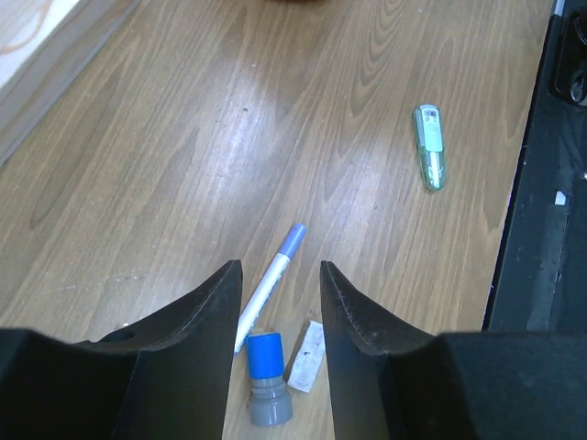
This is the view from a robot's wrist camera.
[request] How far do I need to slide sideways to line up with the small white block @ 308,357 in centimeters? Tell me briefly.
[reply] From here, 1.7 cm to the right.
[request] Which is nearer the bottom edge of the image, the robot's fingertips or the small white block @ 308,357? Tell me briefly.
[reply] The small white block @ 308,357 is nearer the bottom of the image than the robot's fingertips.
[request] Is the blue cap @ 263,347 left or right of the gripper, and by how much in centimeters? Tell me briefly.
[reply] Should be 1.8 cm to the left.
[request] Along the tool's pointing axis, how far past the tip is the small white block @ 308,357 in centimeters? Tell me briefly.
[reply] Approx. 2.2 cm.
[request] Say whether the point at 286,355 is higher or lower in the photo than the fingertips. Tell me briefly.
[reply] The point at 286,355 is lower in the photo.
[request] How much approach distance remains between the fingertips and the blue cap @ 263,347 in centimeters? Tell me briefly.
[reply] It's 2.0 cm.
